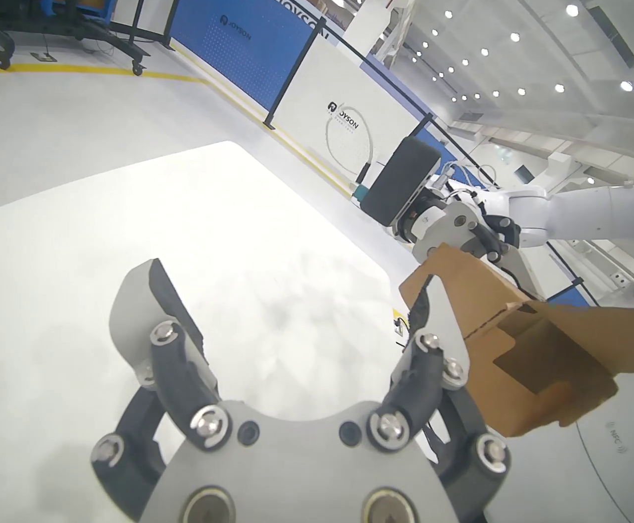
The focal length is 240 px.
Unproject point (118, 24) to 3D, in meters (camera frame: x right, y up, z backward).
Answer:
(-1.872, 2.263, -1.931)

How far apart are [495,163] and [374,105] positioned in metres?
4.245

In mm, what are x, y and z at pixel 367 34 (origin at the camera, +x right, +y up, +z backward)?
(815, 3644, -3710)

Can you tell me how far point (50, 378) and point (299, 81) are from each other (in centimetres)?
317.4

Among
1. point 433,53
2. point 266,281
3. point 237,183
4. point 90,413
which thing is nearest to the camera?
point 90,413

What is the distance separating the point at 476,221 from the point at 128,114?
1.972m

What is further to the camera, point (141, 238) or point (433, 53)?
point (433, 53)

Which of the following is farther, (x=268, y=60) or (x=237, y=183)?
(x=268, y=60)

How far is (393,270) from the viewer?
2.460 m

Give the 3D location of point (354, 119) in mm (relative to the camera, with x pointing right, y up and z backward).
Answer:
(421, 1572, -2655)

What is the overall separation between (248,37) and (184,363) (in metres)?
3.453

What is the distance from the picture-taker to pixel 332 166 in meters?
3.018

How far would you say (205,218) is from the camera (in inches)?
15.06

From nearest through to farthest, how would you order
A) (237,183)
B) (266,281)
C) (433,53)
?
(266,281)
(237,183)
(433,53)

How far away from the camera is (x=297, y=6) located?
2199 mm

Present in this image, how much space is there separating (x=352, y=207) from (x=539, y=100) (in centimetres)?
493.5

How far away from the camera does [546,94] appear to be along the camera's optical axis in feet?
13.983

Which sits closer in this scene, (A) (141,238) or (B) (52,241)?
(B) (52,241)

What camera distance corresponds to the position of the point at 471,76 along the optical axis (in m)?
5.319

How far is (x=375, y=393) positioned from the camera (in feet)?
1.290

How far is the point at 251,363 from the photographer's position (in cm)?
28.3

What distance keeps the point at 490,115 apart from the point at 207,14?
6298 millimetres

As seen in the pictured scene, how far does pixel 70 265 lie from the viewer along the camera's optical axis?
214 mm
